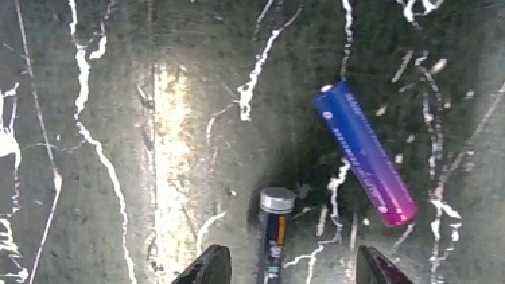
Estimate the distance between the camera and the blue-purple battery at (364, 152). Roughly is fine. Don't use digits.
fourteen centimetres
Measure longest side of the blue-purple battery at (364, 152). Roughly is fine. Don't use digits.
four centimetres
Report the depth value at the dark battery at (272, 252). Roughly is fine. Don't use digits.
sixteen centimetres
